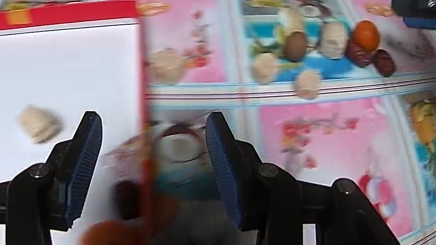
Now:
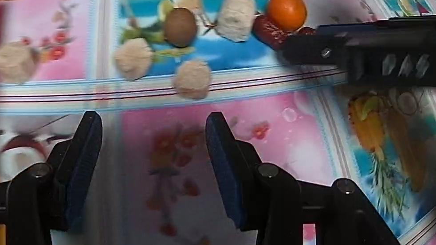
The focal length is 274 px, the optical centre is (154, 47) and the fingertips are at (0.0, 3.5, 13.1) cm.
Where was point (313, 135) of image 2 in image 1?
[387, 129]
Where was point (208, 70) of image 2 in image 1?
[318, 78]
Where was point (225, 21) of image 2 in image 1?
[327, 43]
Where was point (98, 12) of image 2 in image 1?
[228, 32]
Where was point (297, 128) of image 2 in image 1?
[375, 123]
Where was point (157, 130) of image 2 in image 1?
[285, 120]
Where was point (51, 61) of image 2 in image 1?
[197, 67]
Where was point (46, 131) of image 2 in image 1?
[199, 122]
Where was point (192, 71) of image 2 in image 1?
[309, 78]
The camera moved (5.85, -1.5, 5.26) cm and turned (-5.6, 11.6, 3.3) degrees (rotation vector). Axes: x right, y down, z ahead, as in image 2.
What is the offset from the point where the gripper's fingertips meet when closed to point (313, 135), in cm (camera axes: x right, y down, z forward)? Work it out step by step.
Same point in image 1: (387, 129)
Lens distortion: too large to triangulate
Depth by eye ≈ 14.1 cm
Right of the camera ≈ 9.8 cm
Down from the camera ≈ 5.4 cm
From the fingertips = (right, down, depth) − fingertips = (9.8, 5.4, 14.1) − (0.0, 3.5, 13.1) = (9.8, 1.9, 1.0) cm
Would the fingertips close on that exact spot? no
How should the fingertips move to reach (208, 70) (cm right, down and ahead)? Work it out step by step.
Same point in image 1: (318, 78)
Lens distortion: too large to triangulate
Depth by eye ≈ 15.4 cm
Right of the camera = (x − centre x) × depth ÷ focal length = (208 − 154) × 15.4 ÷ 274 = 3.0 cm
Down from the camera = (y − centre y) × depth ÷ focal length = (70 − 47) × 15.4 ÷ 274 = 1.3 cm
From the fingertips = (right, down, depth) − fingertips = (3.0, 1.3, 15.4) − (0.0, 3.5, 13.1) = (3.0, -2.2, 2.3) cm
Would the fingertips close on that exact spot? no
